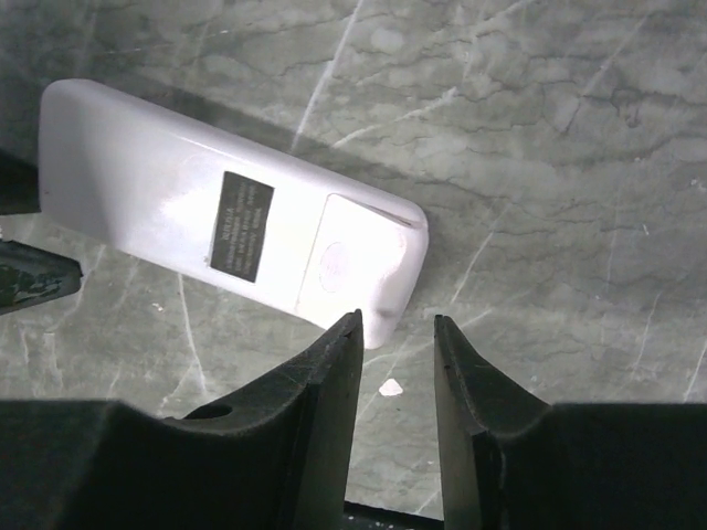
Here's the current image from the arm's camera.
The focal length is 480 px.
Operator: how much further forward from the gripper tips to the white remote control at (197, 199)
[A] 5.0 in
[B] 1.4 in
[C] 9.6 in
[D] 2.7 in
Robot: B
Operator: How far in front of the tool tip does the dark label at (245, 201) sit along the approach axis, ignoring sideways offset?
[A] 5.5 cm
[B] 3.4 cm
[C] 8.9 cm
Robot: B
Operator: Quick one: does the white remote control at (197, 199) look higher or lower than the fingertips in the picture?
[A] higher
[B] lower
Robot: A
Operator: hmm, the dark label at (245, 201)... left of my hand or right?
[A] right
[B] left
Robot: B
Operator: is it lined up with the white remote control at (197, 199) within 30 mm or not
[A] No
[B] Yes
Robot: A
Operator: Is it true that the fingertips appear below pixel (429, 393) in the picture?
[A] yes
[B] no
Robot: B
